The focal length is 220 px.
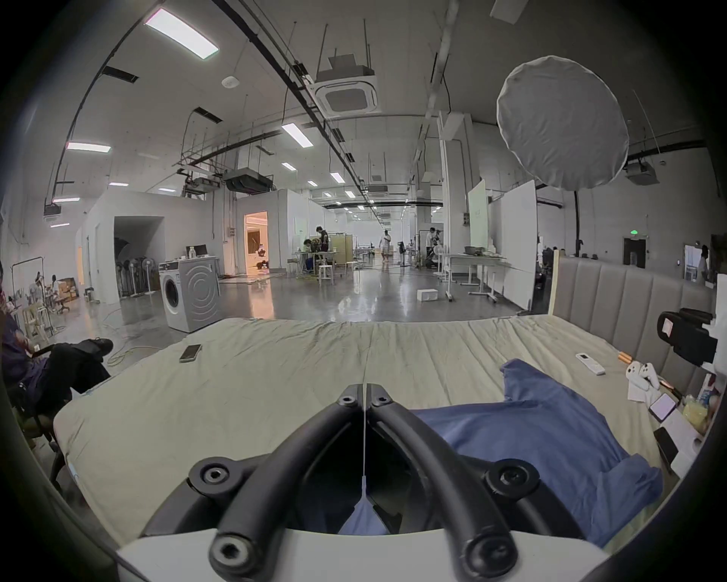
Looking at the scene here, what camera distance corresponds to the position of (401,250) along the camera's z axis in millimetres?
7185

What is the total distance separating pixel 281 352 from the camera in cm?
74.0

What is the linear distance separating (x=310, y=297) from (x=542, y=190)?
10.345 meters

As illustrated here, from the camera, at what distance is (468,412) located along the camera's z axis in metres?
0.406

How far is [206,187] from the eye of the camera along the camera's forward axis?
5.510m

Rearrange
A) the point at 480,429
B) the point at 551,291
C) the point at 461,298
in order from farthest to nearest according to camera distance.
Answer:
the point at 461,298
the point at 551,291
the point at 480,429

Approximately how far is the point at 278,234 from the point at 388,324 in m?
6.906

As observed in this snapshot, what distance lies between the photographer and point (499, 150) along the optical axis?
5.365 m

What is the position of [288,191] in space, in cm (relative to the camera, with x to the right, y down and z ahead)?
(-258.3, -346.8, 662.9)

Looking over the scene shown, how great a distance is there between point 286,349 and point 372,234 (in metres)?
7.113

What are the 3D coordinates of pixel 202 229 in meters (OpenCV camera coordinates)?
(-5.625, -2.167, 5.960)

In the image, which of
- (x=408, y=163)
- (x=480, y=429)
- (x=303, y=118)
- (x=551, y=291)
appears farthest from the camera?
(x=408, y=163)

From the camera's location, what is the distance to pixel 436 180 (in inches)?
260.46

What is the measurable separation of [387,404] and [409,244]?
24.543ft

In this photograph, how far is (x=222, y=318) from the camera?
2.448 meters

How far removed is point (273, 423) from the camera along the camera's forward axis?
397 millimetres

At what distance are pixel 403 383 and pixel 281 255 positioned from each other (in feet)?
23.584

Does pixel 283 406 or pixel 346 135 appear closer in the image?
pixel 283 406

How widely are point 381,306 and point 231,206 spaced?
6858 millimetres

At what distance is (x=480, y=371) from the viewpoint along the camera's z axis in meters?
0.570

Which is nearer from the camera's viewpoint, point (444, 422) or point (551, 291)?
point (444, 422)

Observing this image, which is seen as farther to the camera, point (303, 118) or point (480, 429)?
point (303, 118)

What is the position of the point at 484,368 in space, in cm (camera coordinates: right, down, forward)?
(37.9, 24.1, 58.1)
